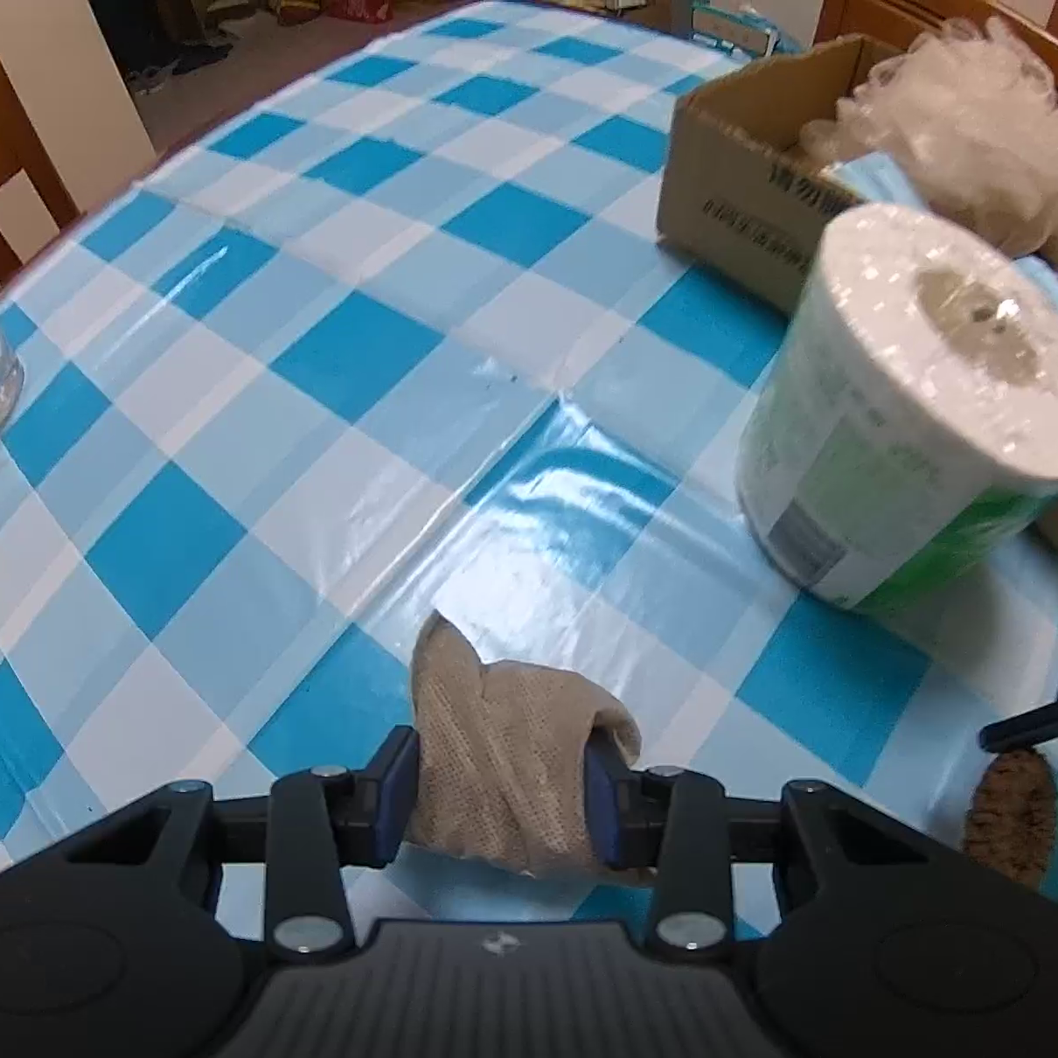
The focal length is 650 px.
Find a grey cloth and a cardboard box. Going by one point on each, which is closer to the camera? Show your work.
Grey cloth: at (504, 732), depth ≈ 15.2 cm
Cardboard box: at (742, 198), depth ≈ 21.6 cm
Depths: 15.2 < 21.6
Closer: grey cloth
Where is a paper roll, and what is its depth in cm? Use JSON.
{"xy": [932, 404], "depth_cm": 12.0}
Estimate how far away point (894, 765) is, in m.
0.185
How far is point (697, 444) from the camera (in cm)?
23.2
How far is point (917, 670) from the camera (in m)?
0.196
